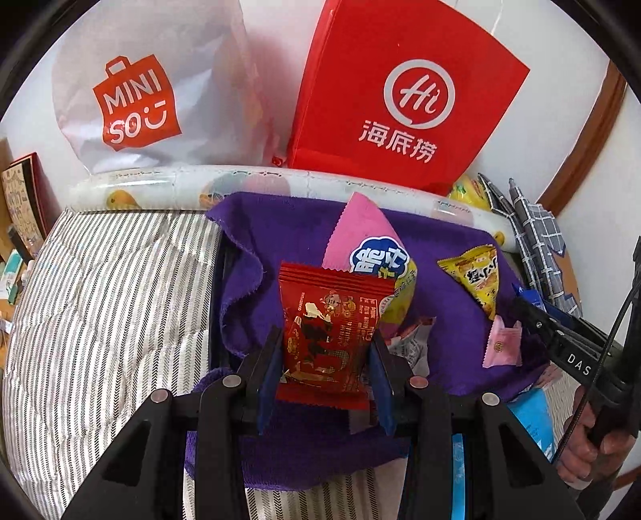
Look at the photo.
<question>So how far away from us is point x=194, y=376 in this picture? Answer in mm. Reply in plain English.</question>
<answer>The depth is 137 mm.</answer>
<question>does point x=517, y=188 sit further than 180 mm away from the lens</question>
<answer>yes</answer>
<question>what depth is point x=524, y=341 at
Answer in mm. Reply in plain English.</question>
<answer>214 mm or so.</answer>
